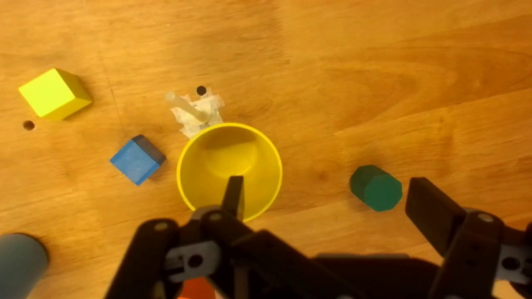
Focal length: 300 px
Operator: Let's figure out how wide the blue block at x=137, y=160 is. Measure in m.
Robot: Around 0.04 meters, I'd say.
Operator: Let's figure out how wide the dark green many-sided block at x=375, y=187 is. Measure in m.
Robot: Around 0.04 meters, I'd say.
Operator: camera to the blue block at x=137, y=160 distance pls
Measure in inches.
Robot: About 11 inches.
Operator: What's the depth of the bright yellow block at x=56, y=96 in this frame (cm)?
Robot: That's 25 centimeters.
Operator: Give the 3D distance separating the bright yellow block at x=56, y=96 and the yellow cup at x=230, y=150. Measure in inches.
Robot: Around 6 inches.
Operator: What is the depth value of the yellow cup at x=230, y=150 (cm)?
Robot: 30 centimeters, roughly.
